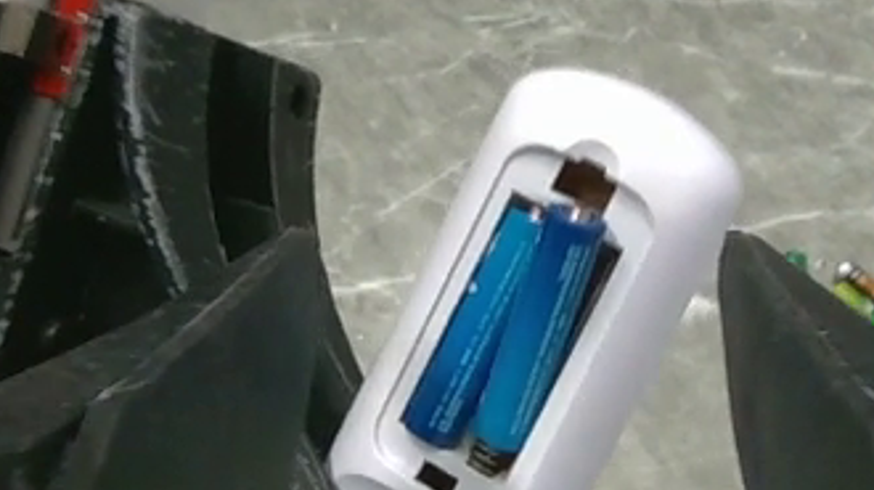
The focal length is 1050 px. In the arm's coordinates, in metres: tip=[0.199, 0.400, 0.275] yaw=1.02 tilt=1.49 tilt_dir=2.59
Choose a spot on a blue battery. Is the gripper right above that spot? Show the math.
Blue battery: at (454, 380)
Spot straight below the gripper: (520, 345)
Offset right in the picture ≈ -0.011 m
Offset up in the picture ≈ -0.003 m
Picture right, in the arm's axes = (cos(yaw), sin(yaw)) = (cos(1.02), sin(1.02)) = (0.523, 0.852)
Picture up, in the arm's axes = (-sin(yaw), cos(yaw)) = (-0.852, 0.523)
Move = offset right × picture right + offset up × picture up = -0.011 × (0.523, 0.852) + (-0.003) × (-0.852, 0.523) = (-0.003, -0.011) m
Goal = tip + move = (0.199, 0.400) + (-0.003, -0.011) = (0.196, 0.389) m
Distance to move = √((-0.003)² + (-0.011)²) = 0.011 m
Lined up (within 0.02 m)? 0.011 < 0.02, so yes
